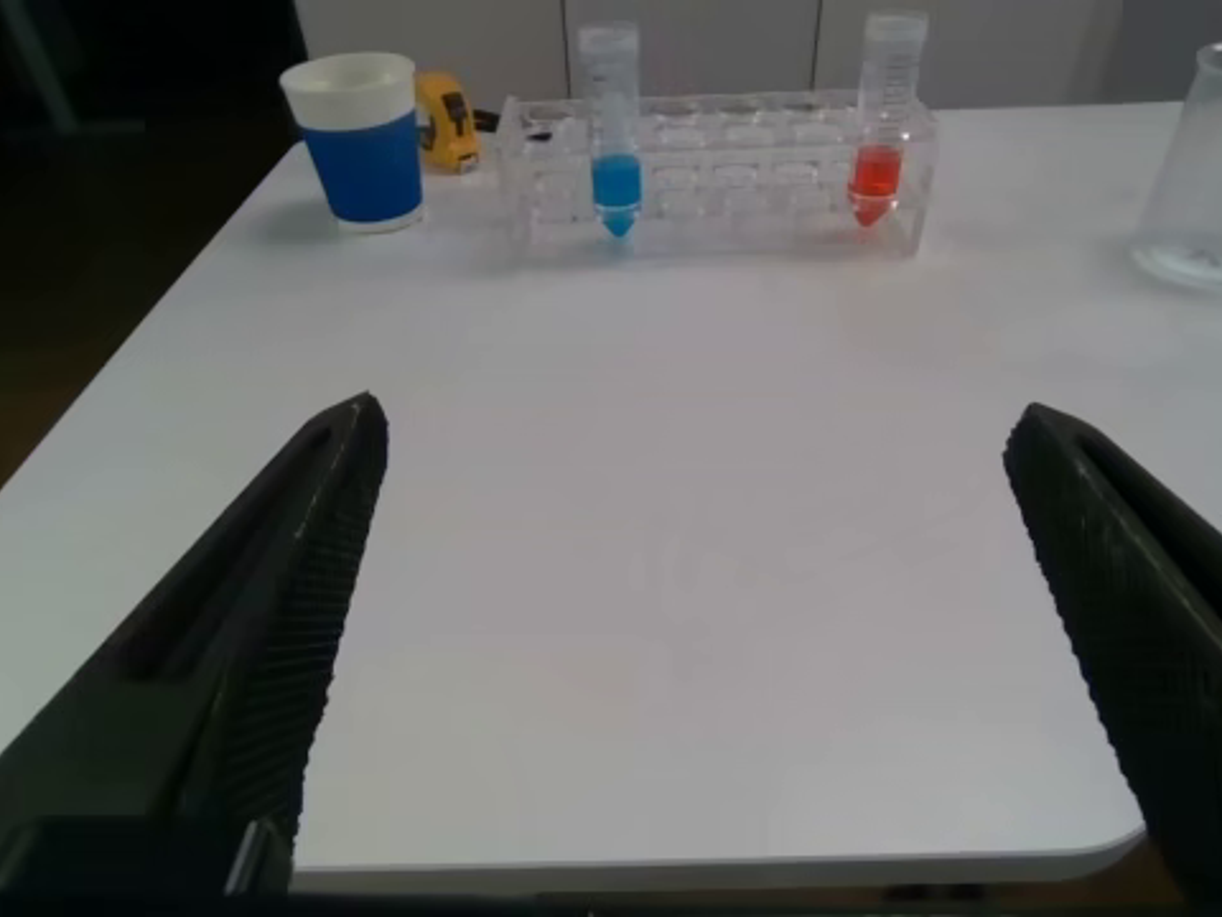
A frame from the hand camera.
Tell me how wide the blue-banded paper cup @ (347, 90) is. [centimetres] about 6.4 cm
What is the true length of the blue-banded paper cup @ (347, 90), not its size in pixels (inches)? about 4.2 in
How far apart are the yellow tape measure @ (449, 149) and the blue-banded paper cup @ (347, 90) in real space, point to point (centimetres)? about 13.1 cm
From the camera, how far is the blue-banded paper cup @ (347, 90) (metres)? about 0.459 m
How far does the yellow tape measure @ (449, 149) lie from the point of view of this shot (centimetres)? about 58.6 cm
